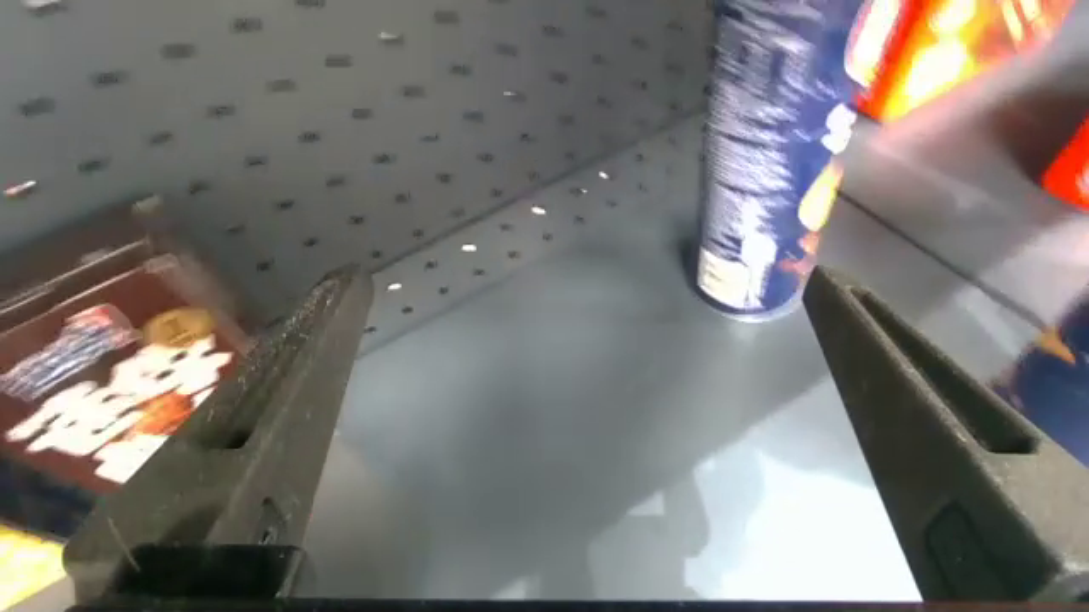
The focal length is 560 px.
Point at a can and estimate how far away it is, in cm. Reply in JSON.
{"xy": [780, 113], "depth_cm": 21.2}
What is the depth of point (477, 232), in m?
0.322
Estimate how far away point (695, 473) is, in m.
0.269
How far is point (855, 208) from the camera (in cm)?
36.6
